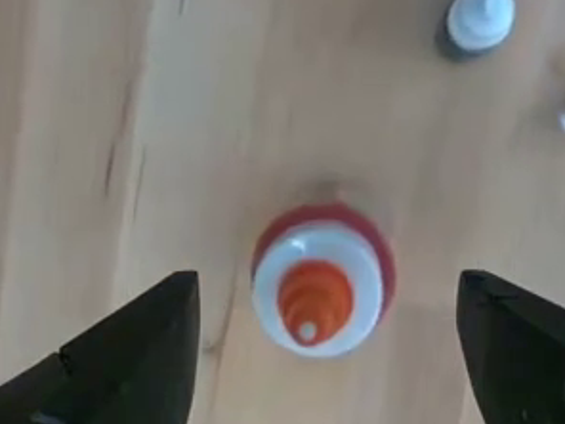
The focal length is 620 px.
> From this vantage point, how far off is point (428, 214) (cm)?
21.8 cm.
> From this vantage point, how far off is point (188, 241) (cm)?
22.9 cm.
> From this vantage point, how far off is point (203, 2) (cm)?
22.0 cm.
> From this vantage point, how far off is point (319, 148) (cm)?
22.0 cm.
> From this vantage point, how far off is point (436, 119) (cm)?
21.5 cm.
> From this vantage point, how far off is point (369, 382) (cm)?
22.6 cm.
